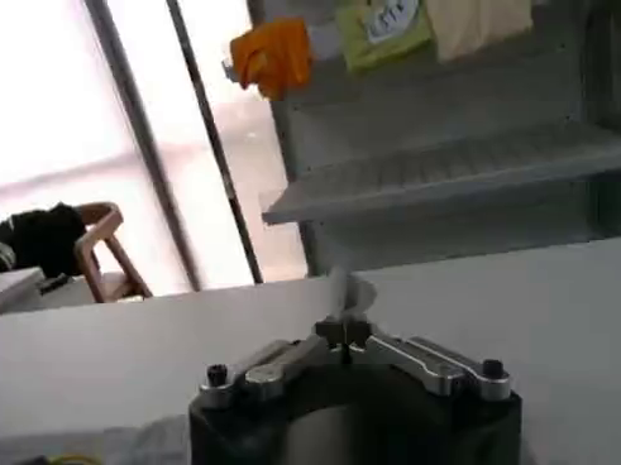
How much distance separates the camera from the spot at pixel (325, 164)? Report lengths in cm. Somewhere near 141.1 cm.
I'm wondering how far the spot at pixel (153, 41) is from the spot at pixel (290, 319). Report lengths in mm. ~1595 mm
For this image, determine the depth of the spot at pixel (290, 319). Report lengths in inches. Its depth is about 17.4 in.
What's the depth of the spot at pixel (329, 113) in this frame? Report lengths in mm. I'd say 1348 mm.
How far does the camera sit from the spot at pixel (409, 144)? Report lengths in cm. That's 132.8 cm.
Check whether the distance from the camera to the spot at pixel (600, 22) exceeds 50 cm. Yes
